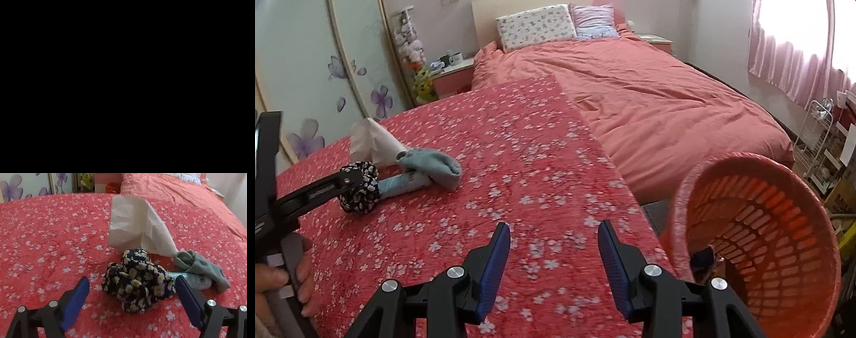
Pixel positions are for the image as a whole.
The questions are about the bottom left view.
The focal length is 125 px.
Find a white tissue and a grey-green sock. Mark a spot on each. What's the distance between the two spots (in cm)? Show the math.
White tissue: at (135, 223), depth ≈ 15.4 cm
Grey-green sock: at (200, 265), depth ≈ 14.7 cm
Difference across the image ≈ 10.2 cm
Depth difference = 15.4 - 14.7 = 0.7 cm
Straight-line distance = √(difference across the image² + depth difference²) = √(10.2² + 0.7²) = 10.2 cm
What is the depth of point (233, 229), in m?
0.865
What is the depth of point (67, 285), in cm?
13.8
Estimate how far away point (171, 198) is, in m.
1.038
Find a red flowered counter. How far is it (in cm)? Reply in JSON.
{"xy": [32, 245], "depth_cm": 16.9}
